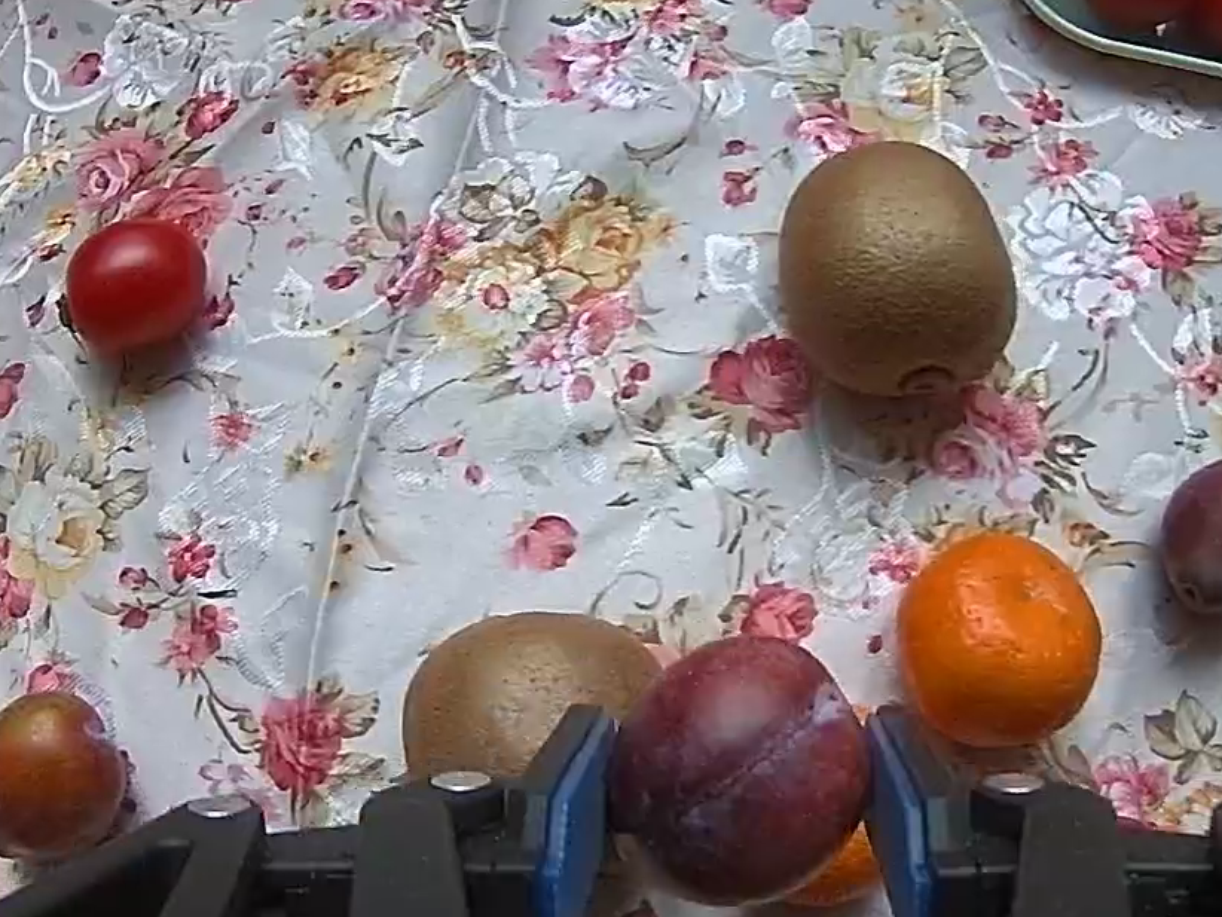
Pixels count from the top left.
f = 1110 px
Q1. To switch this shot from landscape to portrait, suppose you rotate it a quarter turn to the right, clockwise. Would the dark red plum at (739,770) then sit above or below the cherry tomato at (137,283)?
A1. Below.

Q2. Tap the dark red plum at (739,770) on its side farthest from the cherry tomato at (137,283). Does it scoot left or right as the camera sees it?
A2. Left.

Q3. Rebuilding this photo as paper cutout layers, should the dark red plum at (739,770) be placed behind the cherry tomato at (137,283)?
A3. No.

